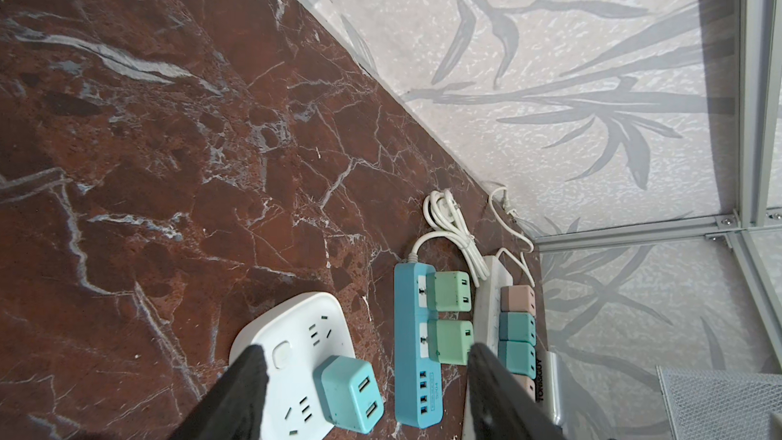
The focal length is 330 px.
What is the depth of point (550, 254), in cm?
87.7
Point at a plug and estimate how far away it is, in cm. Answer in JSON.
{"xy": [345, 378], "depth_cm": 24.1}
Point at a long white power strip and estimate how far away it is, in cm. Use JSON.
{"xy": [487, 307], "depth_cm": 51.9}
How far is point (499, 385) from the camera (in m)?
0.07
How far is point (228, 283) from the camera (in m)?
0.26
